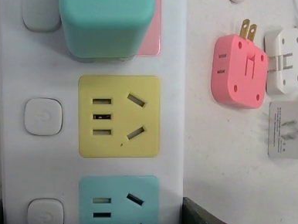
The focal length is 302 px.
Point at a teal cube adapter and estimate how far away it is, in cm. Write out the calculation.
Pixel: (106, 11)
Edges: (59, 14), (154, 14)
Size in pixels = 154 - 59 = 95 px
Physical size: about 2.7 cm
Depth = focal length * physical size / size in pixels = 302 * 2.7 / 95 = 8.6 cm
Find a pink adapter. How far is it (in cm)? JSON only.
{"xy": [239, 71], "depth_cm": 24.8}
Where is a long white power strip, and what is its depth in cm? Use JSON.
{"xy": [170, 162], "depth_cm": 12.7}
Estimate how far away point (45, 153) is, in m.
0.123
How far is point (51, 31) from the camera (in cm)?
12.0
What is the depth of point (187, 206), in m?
0.132
